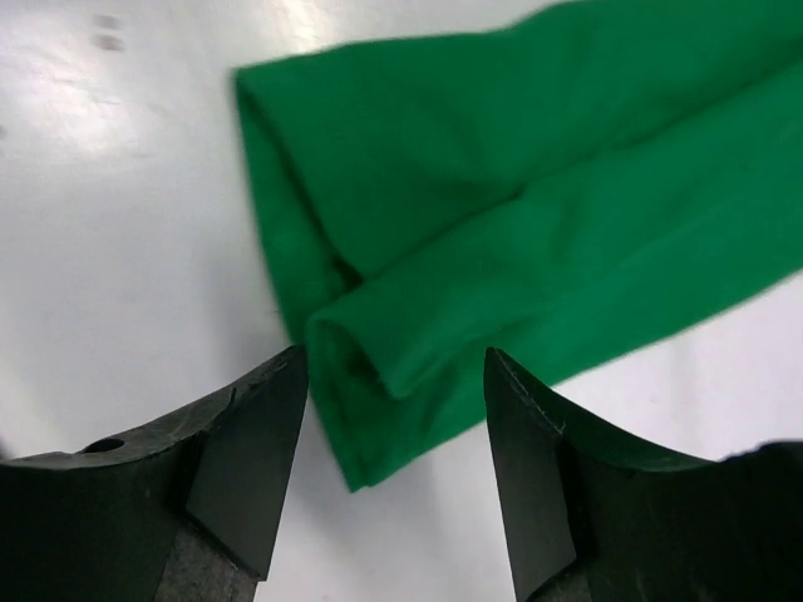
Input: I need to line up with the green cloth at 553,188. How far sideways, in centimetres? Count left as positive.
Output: -5.6
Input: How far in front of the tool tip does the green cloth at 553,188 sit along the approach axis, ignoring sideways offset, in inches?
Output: 2.4
